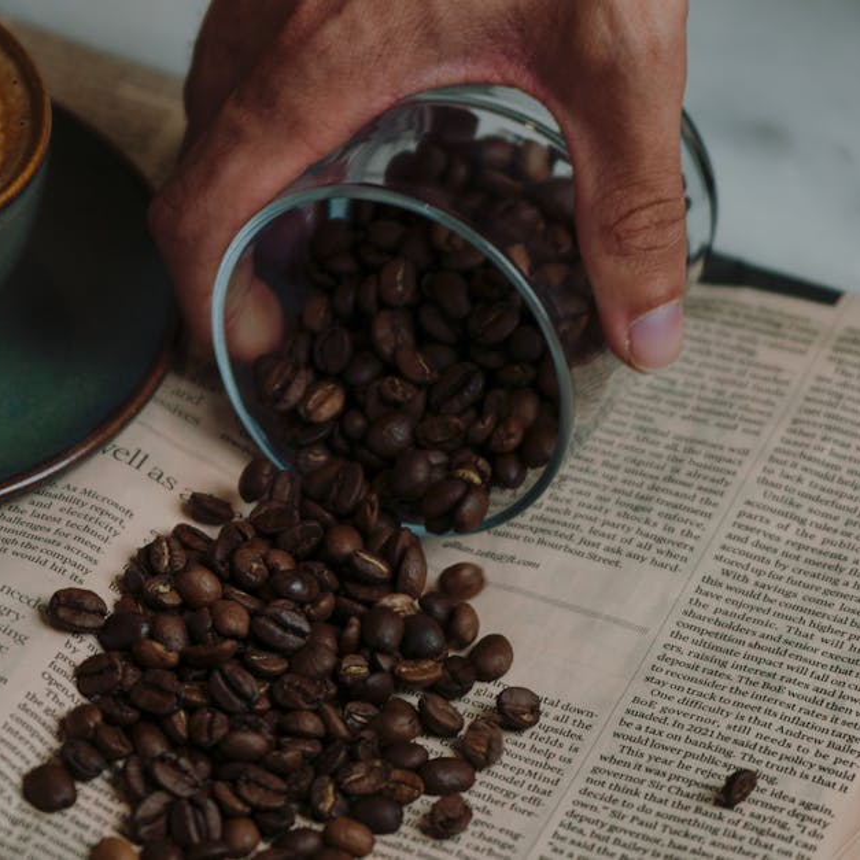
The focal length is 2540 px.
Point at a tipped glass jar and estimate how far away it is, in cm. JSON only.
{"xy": [435, 313], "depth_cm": 51.4}
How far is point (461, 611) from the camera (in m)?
0.502
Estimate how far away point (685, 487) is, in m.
0.539
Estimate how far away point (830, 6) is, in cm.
67.0
